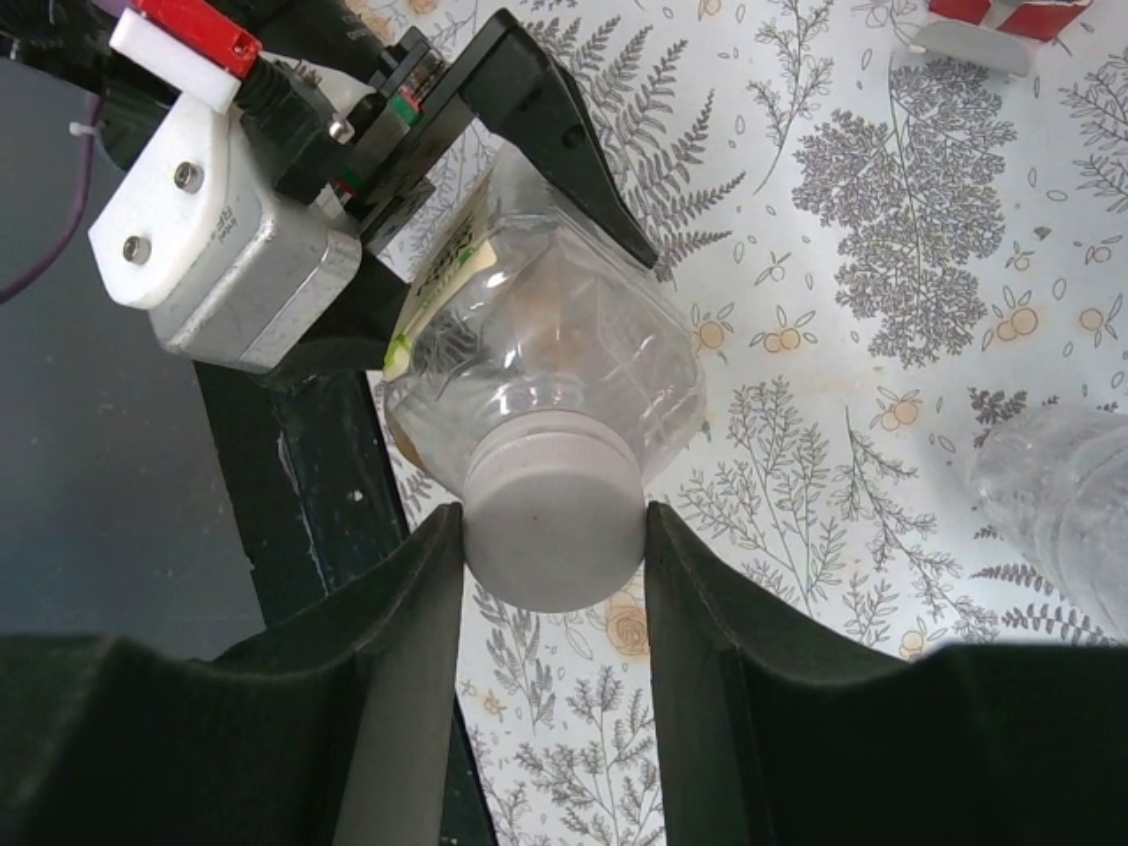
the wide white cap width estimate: 37 millimetres
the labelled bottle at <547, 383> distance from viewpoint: 177 millimetres
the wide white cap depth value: 142 millimetres
